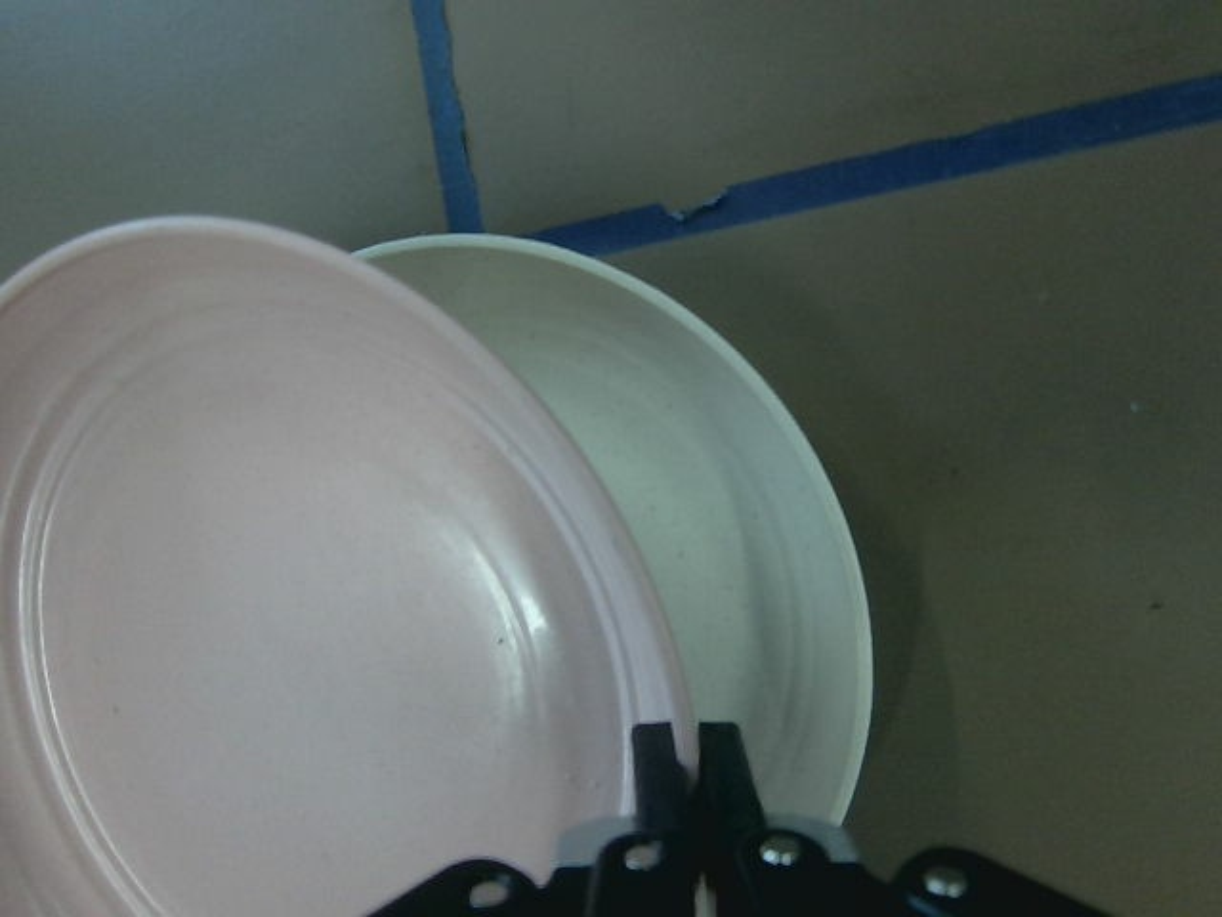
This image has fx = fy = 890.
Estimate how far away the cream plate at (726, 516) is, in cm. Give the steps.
Actual size ~ 14.1 cm
Opposite edges: (503, 238), (868, 735)
Size in pixels = sqrt((868 - 503)**2 + (735 - 238)**2) = 617 px
Distance = focal length * actual size / size in pixels = 890 * 14.1 / 617 = 20.3 cm
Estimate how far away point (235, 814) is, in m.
0.195
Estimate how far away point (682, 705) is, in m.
0.153
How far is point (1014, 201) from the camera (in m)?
0.201
